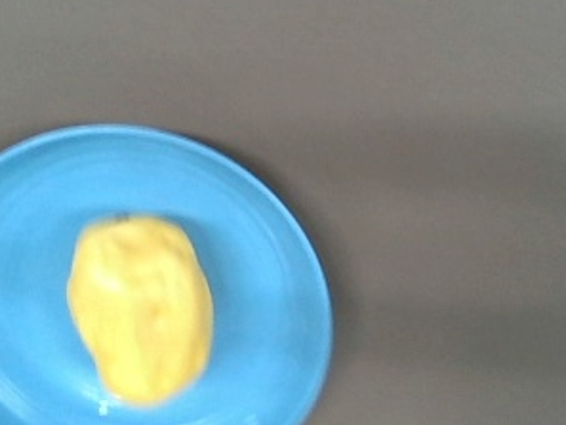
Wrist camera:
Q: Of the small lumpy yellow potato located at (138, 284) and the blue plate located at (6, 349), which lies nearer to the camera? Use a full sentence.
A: Looking at the small lumpy yellow potato located at (138, 284) and the blue plate located at (6, 349), the camera sits closer to the small lumpy yellow potato.
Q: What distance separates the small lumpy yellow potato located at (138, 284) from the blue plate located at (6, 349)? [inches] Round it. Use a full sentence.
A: As the crow flies, the small lumpy yellow potato located at (138, 284) to the blue plate located at (6, 349) is 4 inches.
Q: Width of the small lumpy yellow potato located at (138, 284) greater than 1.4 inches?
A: Yes.
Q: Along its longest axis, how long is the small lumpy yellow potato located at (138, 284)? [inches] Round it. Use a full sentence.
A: In the real world, the longest dimension of the small lumpy yellow potato located at (138, 284) is about 3 inches.
